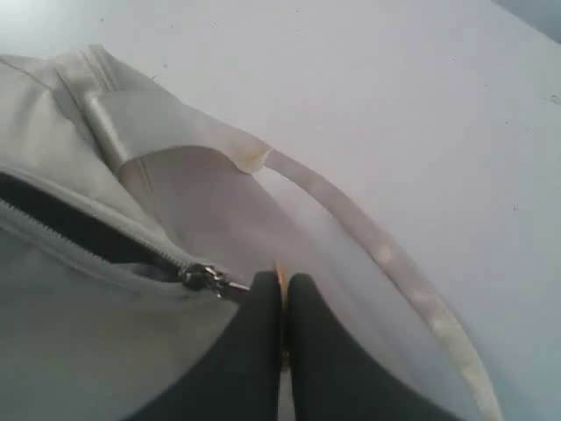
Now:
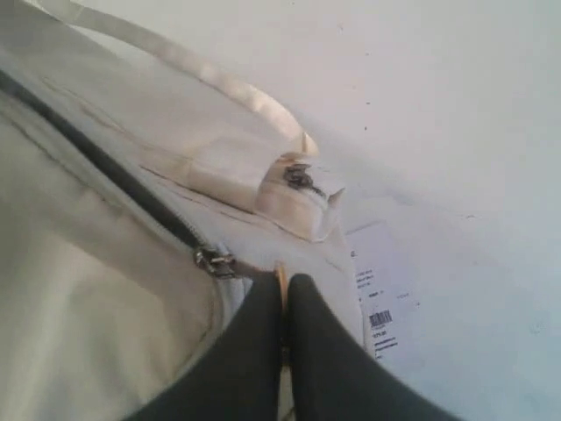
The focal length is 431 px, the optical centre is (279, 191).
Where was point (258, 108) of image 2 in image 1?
[438, 332]
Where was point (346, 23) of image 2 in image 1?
out of view
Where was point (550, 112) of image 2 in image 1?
out of view
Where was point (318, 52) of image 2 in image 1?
[541, 288]
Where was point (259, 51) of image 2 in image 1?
[460, 257]
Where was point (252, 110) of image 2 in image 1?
[430, 332]
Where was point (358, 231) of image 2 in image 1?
out of view
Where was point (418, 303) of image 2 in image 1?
out of view
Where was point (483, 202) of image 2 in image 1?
out of view
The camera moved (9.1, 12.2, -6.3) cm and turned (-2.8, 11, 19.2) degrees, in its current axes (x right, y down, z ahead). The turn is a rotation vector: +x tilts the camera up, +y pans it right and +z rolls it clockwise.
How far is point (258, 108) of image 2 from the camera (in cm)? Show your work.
In image 1: (438, 332)
Lens distortion: small
Corrected for the turn = (438, 332) rotated by (2.8, -11, -19.2) degrees = (380, 260)
Shift in y = 260 - 108 = 152 px
Pixels from centre = 260 - 191 = 69 px
Depth = (focal length · move down - pixels from centre · move ahead) / shift = (431 · 12.2 - 69 · (-6.3)) / 152 = (5258.2 - (-434.7)) / 152 = 5692.9 / 152 = 37.5 cm
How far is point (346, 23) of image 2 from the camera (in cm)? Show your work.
In image 1: out of view, so can't triangulate
Depth by eye ≈ 38.8 cm
